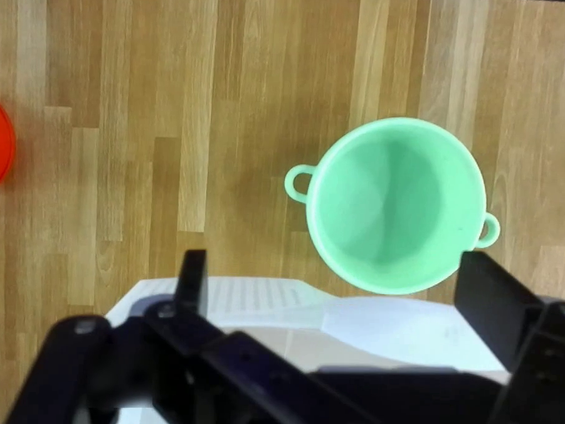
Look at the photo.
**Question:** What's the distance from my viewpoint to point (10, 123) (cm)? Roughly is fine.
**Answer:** 42cm or so.

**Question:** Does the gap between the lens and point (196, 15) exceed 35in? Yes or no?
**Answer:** No

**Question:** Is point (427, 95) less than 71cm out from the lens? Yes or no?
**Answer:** Yes

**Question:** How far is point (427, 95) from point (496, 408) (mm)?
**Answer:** About 426mm apart.

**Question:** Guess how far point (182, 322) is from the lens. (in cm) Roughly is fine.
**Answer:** 11cm from the camera.

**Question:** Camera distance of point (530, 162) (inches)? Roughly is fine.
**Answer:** I'd estimate 19in.

